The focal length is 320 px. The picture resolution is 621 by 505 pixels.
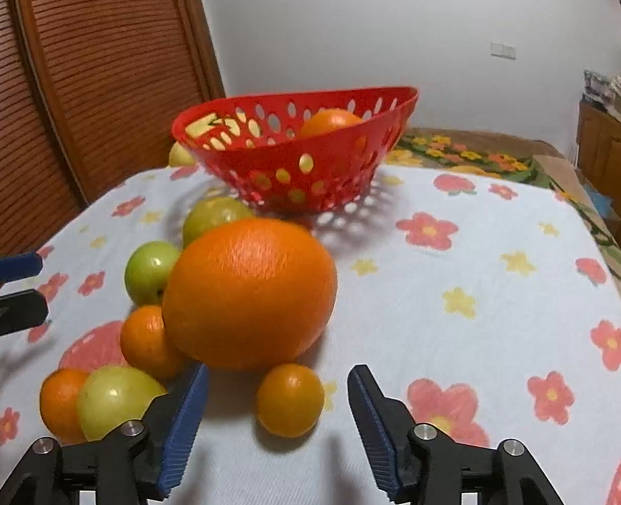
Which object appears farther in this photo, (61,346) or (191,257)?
(61,346)

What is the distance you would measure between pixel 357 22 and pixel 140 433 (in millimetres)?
2198

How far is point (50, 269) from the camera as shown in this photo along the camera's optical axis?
0.964ft

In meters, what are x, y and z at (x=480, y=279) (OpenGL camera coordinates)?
(0.124, -0.016, -0.207)

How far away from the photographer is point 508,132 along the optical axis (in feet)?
5.623

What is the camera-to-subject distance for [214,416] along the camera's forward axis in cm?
14.7

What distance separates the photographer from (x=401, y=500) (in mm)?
61

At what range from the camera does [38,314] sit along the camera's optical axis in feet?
0.354

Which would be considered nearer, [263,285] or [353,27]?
[263,285]

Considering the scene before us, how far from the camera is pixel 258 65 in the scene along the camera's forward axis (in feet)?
6.500

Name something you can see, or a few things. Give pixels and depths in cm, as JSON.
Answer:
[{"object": "big orange", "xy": [249, 295], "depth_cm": 12.6}, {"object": "red perforated plastic basket", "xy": [337, 171], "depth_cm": 24.2}, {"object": "small round orange tangerine", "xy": [290, 398], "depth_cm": 12.6}]

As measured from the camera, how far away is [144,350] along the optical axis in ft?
0.473

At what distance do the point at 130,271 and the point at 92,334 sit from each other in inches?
2.84

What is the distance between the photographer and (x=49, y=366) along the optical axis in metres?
0.177

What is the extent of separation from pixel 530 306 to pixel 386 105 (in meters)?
0.259

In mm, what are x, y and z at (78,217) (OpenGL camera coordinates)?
(-358, 66, -398)

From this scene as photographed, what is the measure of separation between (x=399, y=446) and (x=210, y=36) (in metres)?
2.531

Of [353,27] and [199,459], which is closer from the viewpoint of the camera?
[199,459]
